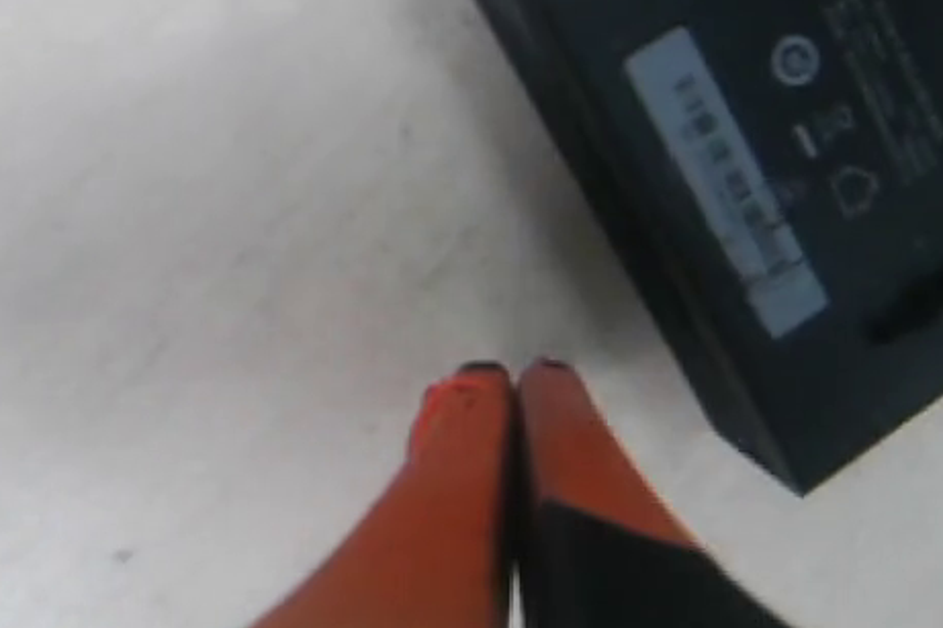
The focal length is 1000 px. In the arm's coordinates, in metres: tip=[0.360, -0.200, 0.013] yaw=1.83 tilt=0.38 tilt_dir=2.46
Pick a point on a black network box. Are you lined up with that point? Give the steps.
Black network box: at (735, 13)
Where the gripper would land: (477, 384)
Offset right in the image: about 0.023 m
Offset up in the image: about 0.050 m
Image right, in the arm's axes = (cos(yaw), sin(yaw)) = (cos(1.83), sin(1.83)) = (-0.256, 0.967)
Image up, in the arm's axes = (-sin(yaw), cos(yaw)) = (-0.967, -0.256)
Move = offset right * image right + offset up * image up = 0.023 * (-0.256, 0.967) + 0.050 * (-0.967, -0.256) = (-0.054, 0.009) m
New position = tip + move = (0.360, -0.200) + (-0.054, 0.009) = (0.306, -0.191) m
Length of the move = sqrt((-0.054)^2 + 0.009^2) = 0.055 m
Lined up (within 0.02 m)? 0.055 >= 0.02, so no
